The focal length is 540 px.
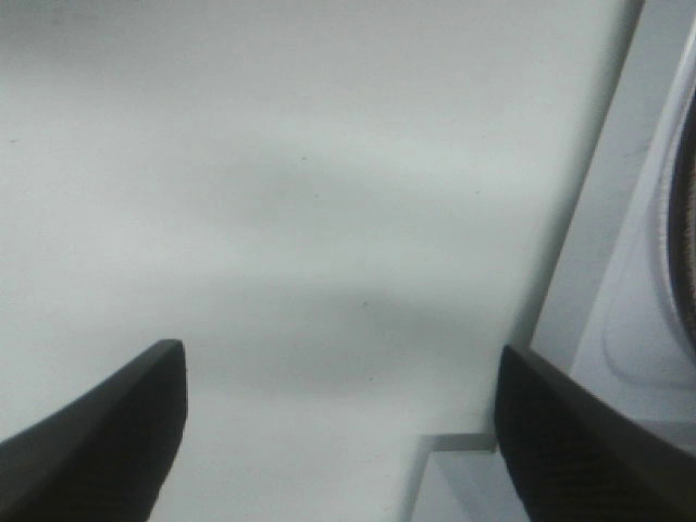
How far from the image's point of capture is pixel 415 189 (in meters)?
0.232

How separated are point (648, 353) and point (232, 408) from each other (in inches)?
7.66

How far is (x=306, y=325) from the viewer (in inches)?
9.55

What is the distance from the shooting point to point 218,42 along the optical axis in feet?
0.649

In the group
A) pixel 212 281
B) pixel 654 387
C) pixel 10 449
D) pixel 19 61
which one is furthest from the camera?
pixel 654 387

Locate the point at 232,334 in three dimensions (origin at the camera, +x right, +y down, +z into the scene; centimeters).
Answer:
(-5.1, 4.0, 23.7)

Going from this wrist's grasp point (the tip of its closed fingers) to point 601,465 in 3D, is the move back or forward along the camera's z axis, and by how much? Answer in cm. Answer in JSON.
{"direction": "back", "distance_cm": 3.9}

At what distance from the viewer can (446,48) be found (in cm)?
21.5

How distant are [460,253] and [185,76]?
13.6 cm

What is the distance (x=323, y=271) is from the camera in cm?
23.6

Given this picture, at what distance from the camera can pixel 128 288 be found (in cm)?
22.1

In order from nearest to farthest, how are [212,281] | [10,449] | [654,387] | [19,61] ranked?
[10,449] → [19,61] → [212,281] → [654,387]

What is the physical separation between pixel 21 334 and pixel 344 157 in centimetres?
14.7

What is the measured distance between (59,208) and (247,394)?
0.366 ft

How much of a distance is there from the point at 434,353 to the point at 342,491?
0.287 ft

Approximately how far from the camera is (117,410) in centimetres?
8.5

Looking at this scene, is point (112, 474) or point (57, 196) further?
point (57, 196)

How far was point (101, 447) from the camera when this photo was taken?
0.256 feet

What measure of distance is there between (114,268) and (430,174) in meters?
0.134

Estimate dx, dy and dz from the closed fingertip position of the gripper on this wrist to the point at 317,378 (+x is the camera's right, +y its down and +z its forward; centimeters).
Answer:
(-1.5, 3.3, 13.3)

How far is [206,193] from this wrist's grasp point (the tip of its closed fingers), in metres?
0.120

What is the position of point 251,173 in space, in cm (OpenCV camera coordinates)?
(-3.9, -2.7, 21.5)

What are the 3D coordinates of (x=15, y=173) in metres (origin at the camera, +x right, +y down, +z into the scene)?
(-0.121, -0.025, 0.199)

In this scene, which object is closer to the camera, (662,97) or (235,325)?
(662,97)

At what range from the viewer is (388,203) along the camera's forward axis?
232 mm

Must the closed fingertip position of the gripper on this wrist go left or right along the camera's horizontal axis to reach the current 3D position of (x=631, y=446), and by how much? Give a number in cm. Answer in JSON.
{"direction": "right", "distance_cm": 4.1}
